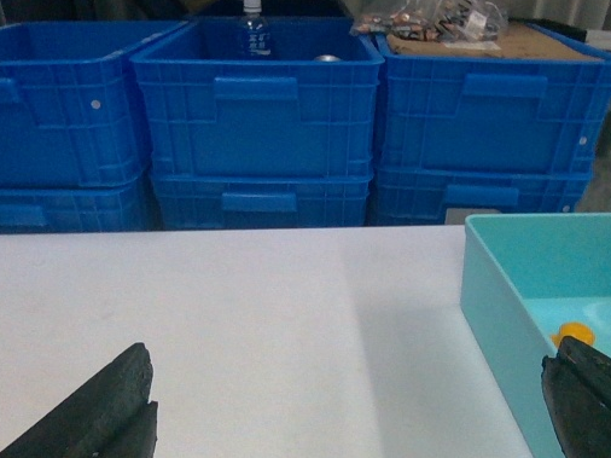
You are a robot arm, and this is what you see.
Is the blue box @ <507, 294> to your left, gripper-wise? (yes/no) no
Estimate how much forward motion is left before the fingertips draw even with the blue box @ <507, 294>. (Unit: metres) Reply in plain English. The gripper's remaining advance to be level with the blue box @ <507, 294> is 0.226 m.
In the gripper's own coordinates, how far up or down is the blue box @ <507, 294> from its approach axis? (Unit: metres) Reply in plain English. In the tool frame, the vertical correction needed to align with the blue box @ <507, 294> is 0.156 m down.
